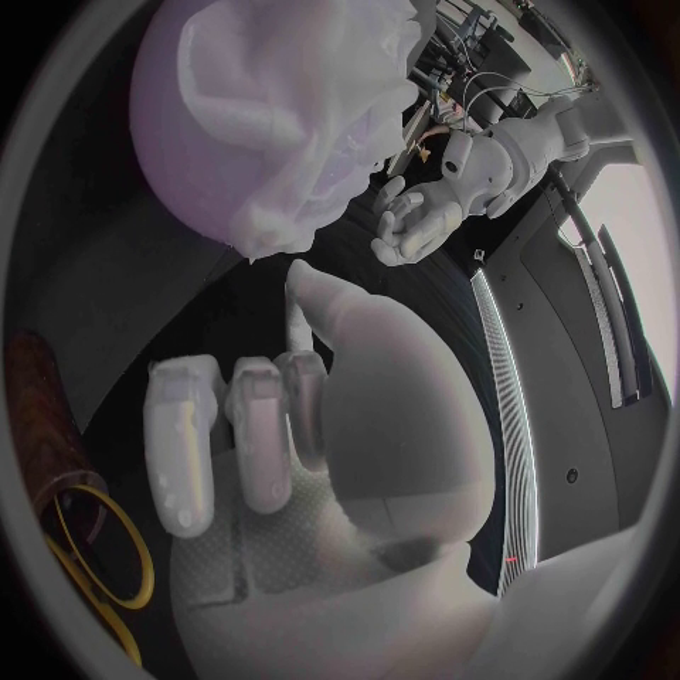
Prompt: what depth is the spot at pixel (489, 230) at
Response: 6.0 ft

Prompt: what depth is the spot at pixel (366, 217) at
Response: 4.4 ft

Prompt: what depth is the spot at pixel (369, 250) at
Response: 3.7 ft

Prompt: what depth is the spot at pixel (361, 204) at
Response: 4.7 ft

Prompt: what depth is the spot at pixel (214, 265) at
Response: 0.8 ft

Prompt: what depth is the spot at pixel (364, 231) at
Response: 4.0 ft

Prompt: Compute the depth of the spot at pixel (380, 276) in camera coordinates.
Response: 3.4 ft

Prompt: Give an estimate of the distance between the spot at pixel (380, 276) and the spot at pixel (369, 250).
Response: 0.6 ft

